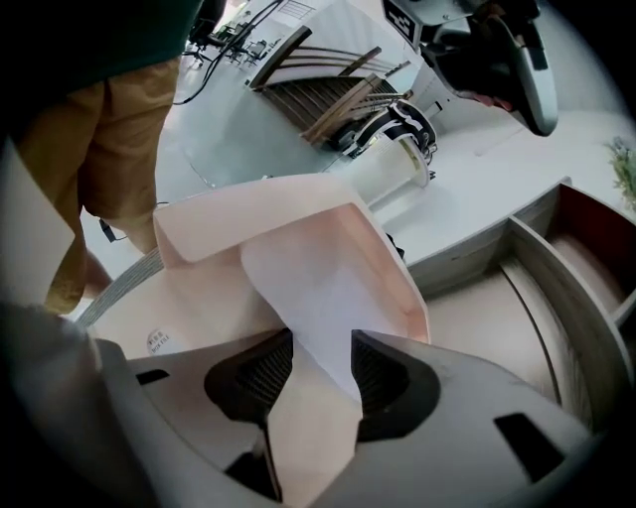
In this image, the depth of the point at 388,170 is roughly 728 mm.
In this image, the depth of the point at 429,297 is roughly 368 mm.
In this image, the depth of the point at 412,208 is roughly 926 mm.
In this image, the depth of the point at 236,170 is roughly 1126 mm.
